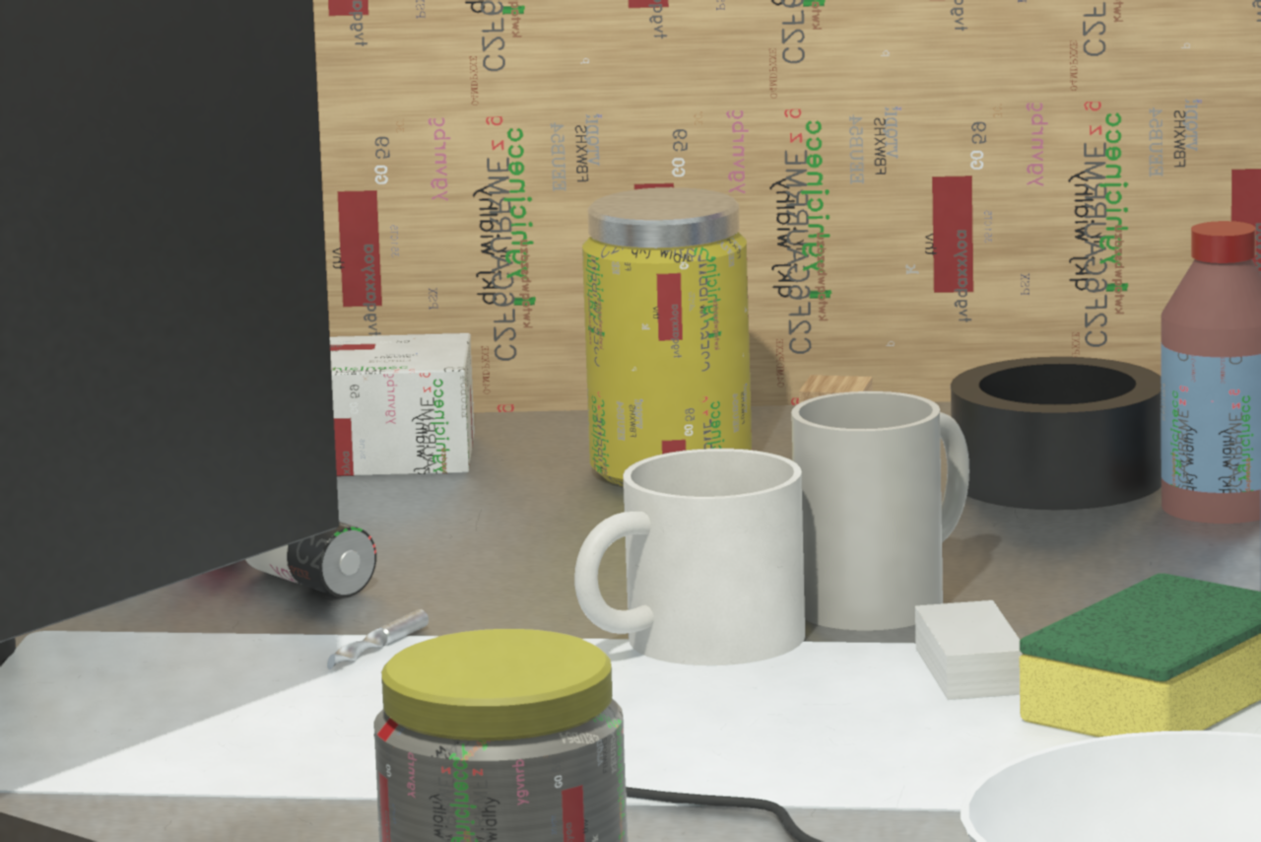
- How far back from the lens is the bottle near (1213, 381)? A rough figure will do.
- 7 feet.
- Distance of the spot at pixel (344, 368) from the lens? A rough figure will do.
- 8 feet.
- Kindly provide the distance between the spot at pixel (344, 368) and the spot at pixel (612, 623). A rough figure will do.
- 1 foot.
- the depth at the block near (968, 649)? A rough figure will do.
- 7 feet.
- Compute the depth of the mug near (704, 558) in camera coordinates. A rough figure will do.
- 7 feet.
